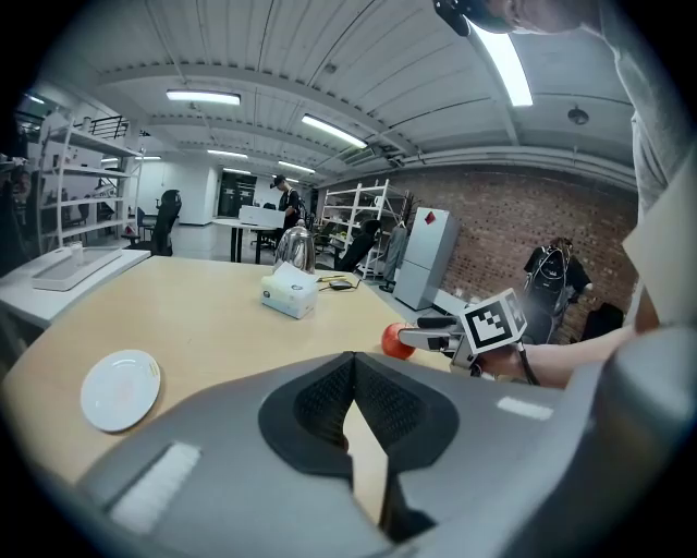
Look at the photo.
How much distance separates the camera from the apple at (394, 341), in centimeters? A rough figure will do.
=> About 30 cm.
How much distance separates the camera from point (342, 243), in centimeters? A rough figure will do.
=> About 438 cm.
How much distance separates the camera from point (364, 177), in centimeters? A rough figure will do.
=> About 416 cm.
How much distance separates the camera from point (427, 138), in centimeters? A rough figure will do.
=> About 223 cm.
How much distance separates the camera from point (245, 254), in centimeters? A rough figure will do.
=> About 301 cm.
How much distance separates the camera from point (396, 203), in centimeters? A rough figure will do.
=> About 330 cm.
